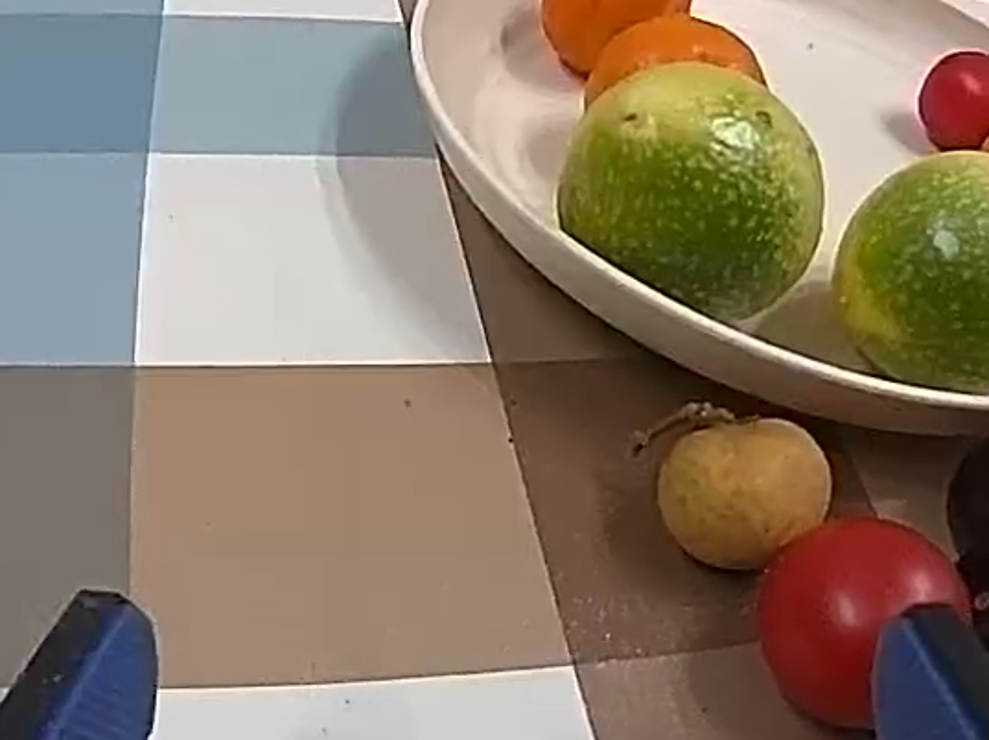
Q: When handing tools across in bottom-to-top image order, which of the red tomato seen at (x=851, y=615) or the longan passes over last?
A: the longan
Q: For a grab at the centre of this view, which way would the grab be too far relative to the longan, right or left?
A: left
Q: To move the longan toward the middle of the image, do I slide it right or left?
A: left
Q: If you index the photo as a matrix with rows counted from the top, does the longan sit in an earlier row than the red tomato seen at (x=851, y=615)?
A: yes
